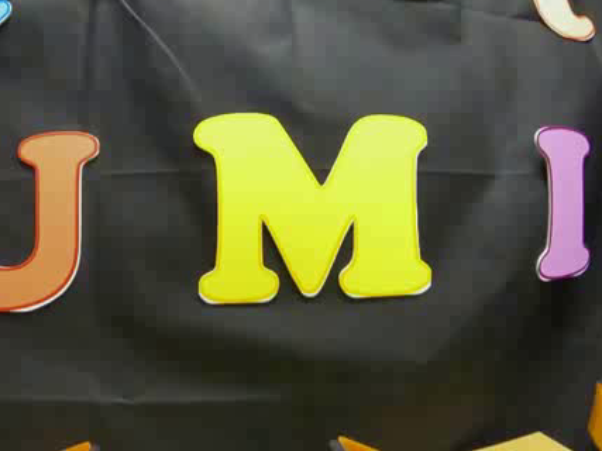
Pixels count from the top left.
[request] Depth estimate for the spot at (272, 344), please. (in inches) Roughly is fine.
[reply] Approx. 24 inches
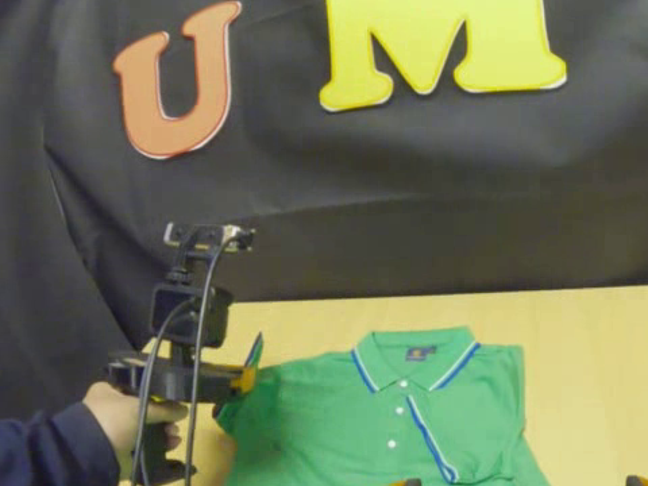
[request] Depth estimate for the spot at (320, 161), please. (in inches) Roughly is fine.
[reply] Approx. 27 inches
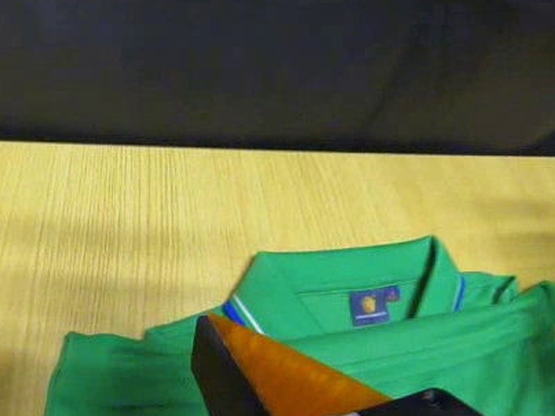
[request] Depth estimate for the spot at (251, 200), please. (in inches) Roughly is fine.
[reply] Approx. 12 inches
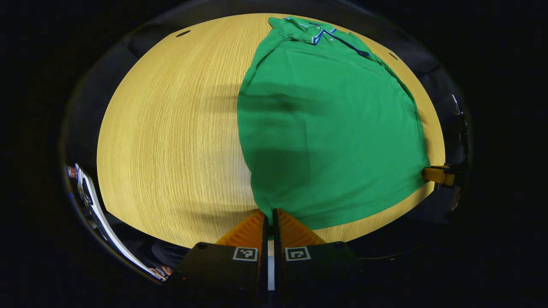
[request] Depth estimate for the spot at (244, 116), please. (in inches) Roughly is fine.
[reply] Approx. 5 inches
